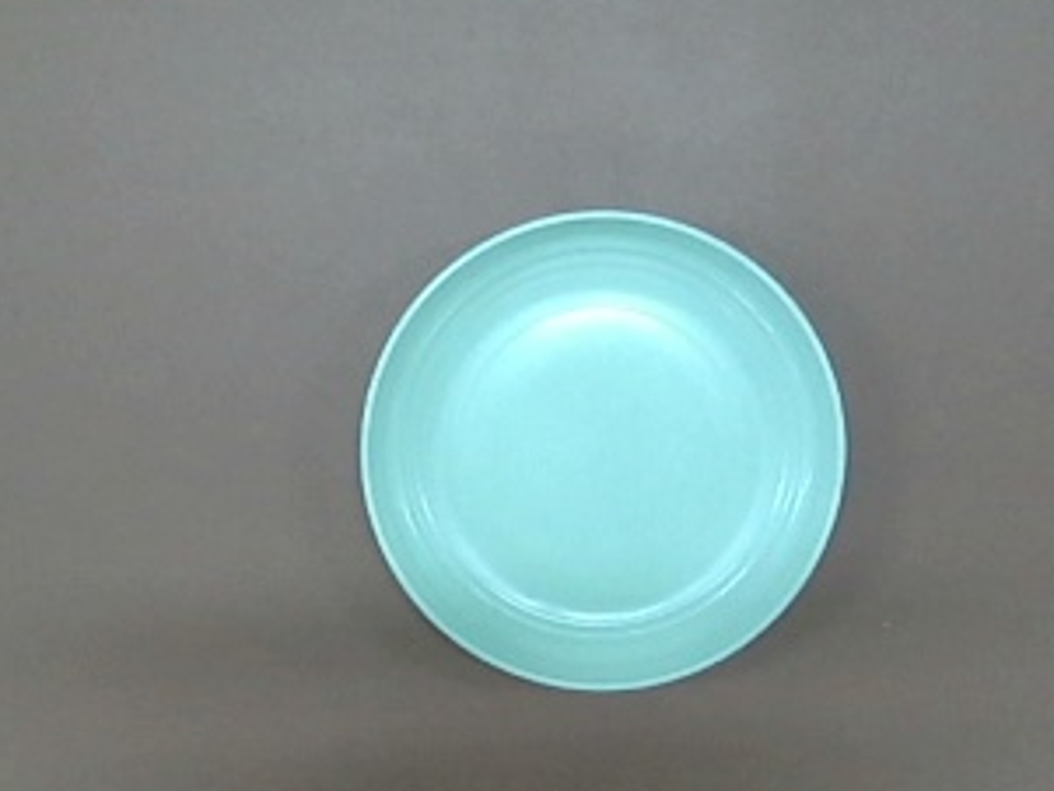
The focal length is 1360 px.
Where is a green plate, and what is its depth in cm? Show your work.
Location: (604, 453)
Edge pixels: (431, 623), (773, 282)
Size in the image = sqrt((773 - 431)**2 + (623 - 282)**2) = 483 px
Physical size ~ 19.7 cm
Depth = focal length * physical size / size in the image = 1360 * 19.7 / 483 = 55.5 cm
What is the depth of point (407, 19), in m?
0.559
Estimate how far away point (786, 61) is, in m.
0.559
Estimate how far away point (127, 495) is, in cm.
58.3
